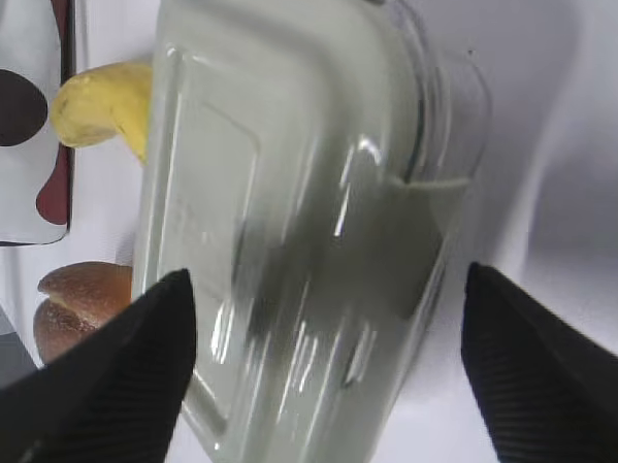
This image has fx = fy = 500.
Do I correct left or right to get aligned with the bread seen at (x=76, y=299)? Reply in plain English.
In the photo, the bread seen at (x=76, y=299) is found to the left of the gripper.
For alignment with the lunch box seen at (x=290, y=175), what lateral step should the arm take? Reply in plain English.
Taken left-right from the claw, the lunch box seen at (x=290, y=175) is located 0.8cm to the left.
Based on the wrist camera, what up or down move of the end effector aligns it with the lunch box seen at (x=290, y=175)? Reply in plain English.
In the wrist camera image, the vertical offset of the lunch box seen at (x=290, y=175) from the gripper's pointing line is 3.2cm up.
